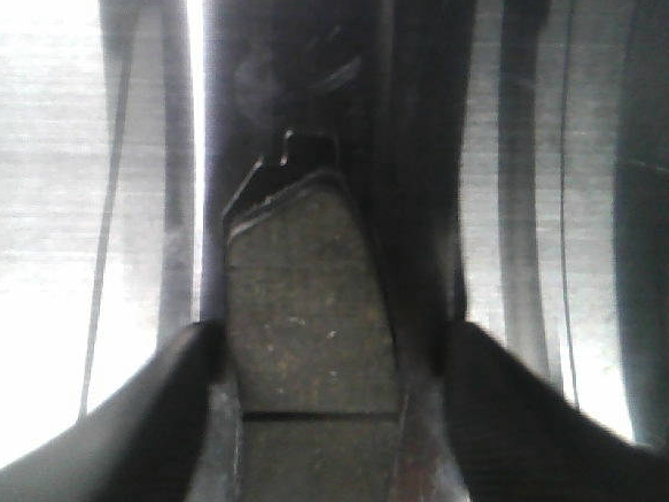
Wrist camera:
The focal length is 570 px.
range to pixel (599, 160) (inches): 4.7
pixel (599, 160) / pixel (24, 9) distance (inches): 4.6
pixel (62, 313)-pixel (249, 12) closer to camera: pixel (249, 12)
estimated depth of pixel (24, 9) (inches): 4.1
pixel (16, 90) camera distance (inches): 4.3
pixel (287, 191) depth estimate (inches): 4.4
measured distance pixel (249, 12) to pixel (384, 224) (inches): 2.0
est. distance pixel (62, 313) to pixel (287, 191) (inches): 2.3
